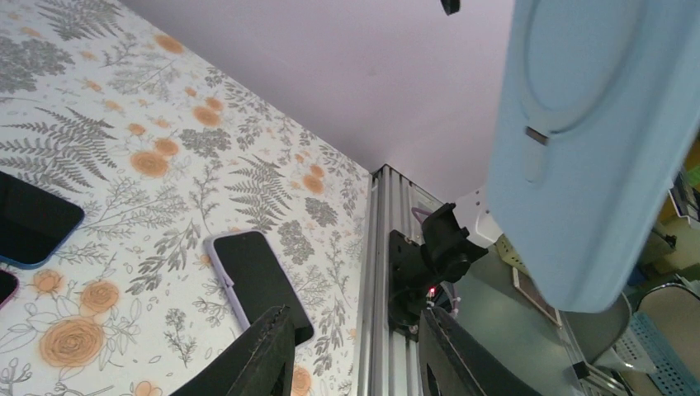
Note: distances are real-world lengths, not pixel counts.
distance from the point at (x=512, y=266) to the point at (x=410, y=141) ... 0.408 meters
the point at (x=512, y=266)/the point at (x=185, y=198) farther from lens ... the point at (x=512, y=266)
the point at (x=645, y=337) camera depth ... 1.251 meters
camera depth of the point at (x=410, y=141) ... 0.780 meters
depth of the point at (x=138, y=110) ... 0.466 meters
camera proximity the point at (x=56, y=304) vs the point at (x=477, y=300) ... the point at (x=56, y=304)
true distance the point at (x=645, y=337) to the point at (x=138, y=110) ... 1.654 meters
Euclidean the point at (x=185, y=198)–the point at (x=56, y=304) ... 0.169 meters
